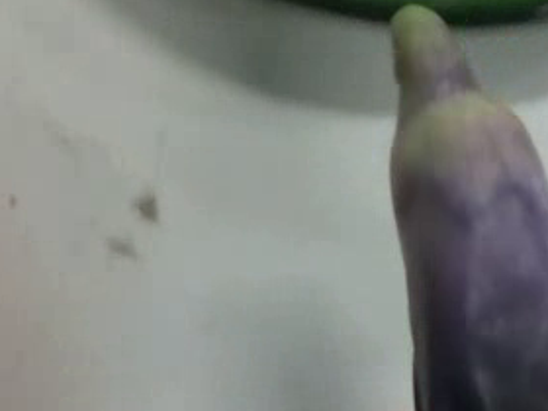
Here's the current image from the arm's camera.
The camera depth at point [204, 45] is 30 centimetres.
The camera depth at point [302, 92] is 30 centimetres.
Point [147, 347] and point [302, 92] are 7 centimetres apart.
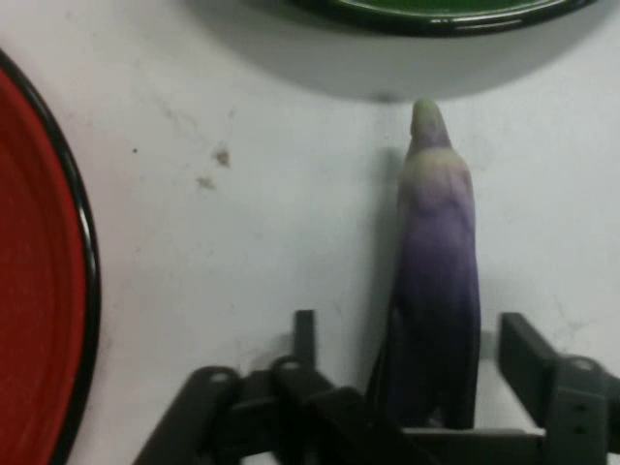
The camera depth at point [162, 115] is 23 centimetres.
The camera depth at point [225, 15] is 23 centimetres.
Point [1, 371] and point [225, 15] are 16 centimetres apart.
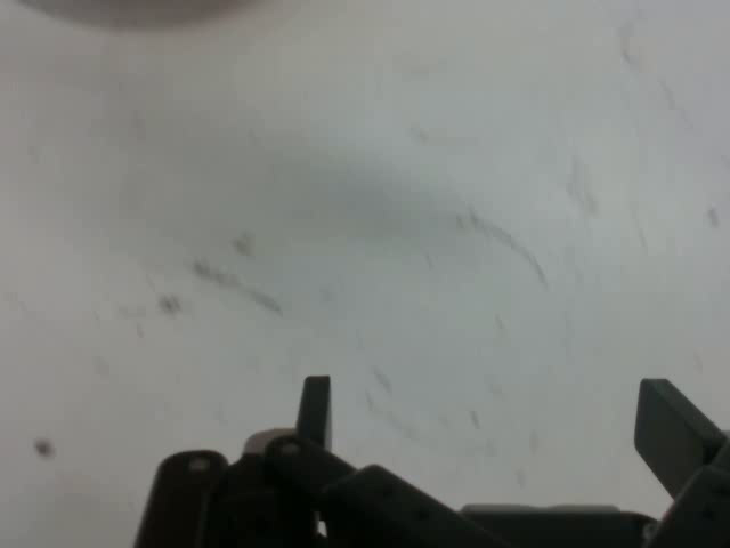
The camera depth at point [632, 462] is 35 centimetres.
The camera depth at point [210, 105] is 36 centimetres.
Point [56, 305] and point [34, 387] are 4 centimetres apart.
